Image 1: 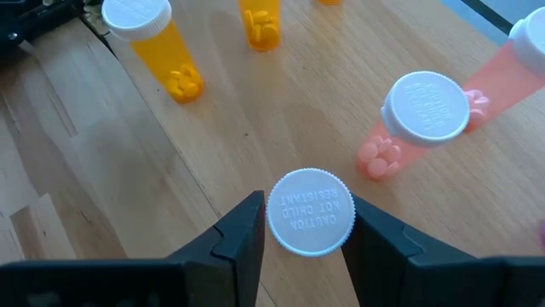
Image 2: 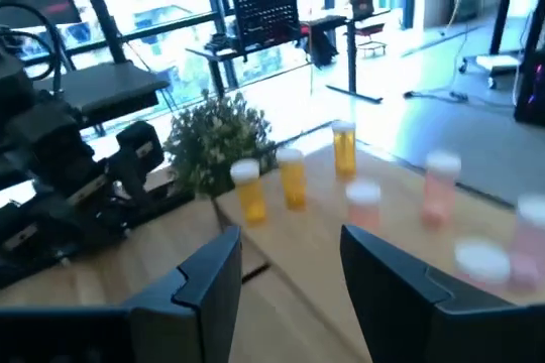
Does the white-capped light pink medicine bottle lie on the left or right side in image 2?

right

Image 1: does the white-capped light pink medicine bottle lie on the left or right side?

right

